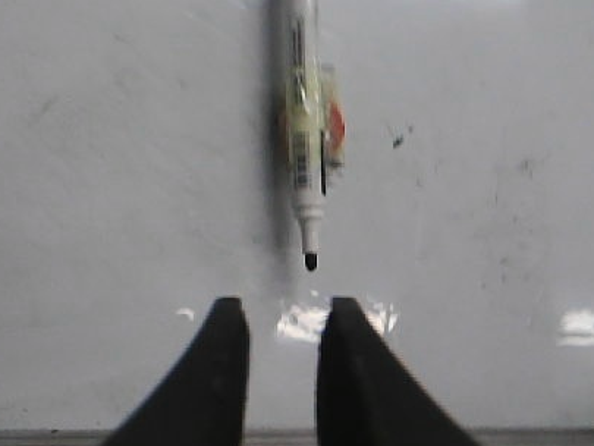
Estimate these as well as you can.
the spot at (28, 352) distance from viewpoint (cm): 28
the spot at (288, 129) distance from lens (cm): 29
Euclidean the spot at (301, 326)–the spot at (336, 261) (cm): 3
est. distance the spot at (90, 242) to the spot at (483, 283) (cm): 17
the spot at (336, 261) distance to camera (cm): 31
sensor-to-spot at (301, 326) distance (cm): 30
